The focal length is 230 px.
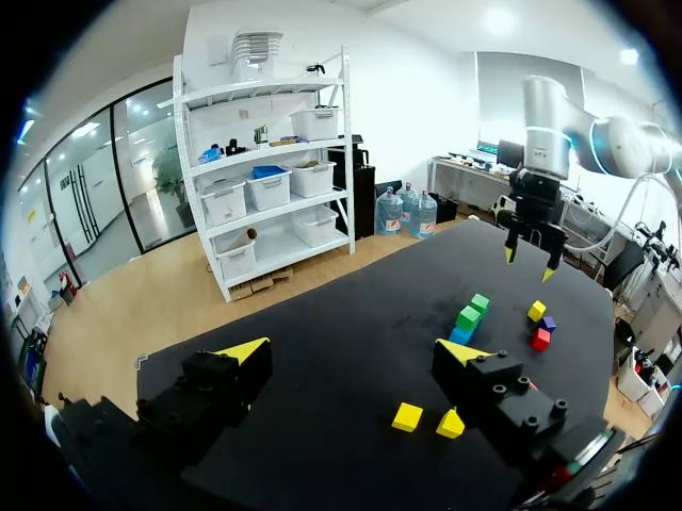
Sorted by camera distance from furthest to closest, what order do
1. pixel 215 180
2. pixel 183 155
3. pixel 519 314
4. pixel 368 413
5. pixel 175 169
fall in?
1. pixel 175 169
2. pixel 215 180
3. pixel 183 155
4. pixel 519 314
5. pixel 368 413

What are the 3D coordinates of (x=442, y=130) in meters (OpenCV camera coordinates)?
(1.214, -1.723, 2.437)

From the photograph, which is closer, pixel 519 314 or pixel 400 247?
pixel 519 314

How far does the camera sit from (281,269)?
1.66 metres

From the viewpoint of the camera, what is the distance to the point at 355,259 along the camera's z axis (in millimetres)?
1869

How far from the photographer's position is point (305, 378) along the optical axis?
0.30m

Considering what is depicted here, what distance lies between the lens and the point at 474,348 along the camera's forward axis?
1.088 ft

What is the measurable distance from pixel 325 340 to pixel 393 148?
2.35 meters

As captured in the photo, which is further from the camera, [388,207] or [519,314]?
[388,207]

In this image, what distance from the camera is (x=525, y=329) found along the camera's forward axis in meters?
0.35

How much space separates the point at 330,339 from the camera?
0.37 meters

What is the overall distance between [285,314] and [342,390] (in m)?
0.19

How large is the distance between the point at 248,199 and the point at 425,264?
4.157ft

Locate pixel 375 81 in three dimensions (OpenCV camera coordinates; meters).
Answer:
(0.250, -1.827, 1.746)

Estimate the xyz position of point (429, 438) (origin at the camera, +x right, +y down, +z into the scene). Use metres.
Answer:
(0.105, 0.237, 0.215)

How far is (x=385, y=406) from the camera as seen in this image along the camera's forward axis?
265 mm

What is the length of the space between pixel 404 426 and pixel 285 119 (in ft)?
6.42

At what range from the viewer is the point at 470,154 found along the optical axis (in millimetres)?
2626

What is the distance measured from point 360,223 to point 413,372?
1.79 m

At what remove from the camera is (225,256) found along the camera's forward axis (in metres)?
1.30

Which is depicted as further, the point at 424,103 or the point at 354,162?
the point at 424,103

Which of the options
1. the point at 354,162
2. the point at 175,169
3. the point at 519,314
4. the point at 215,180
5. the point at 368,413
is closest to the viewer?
the point at 368,413

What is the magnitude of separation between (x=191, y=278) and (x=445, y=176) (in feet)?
10.47
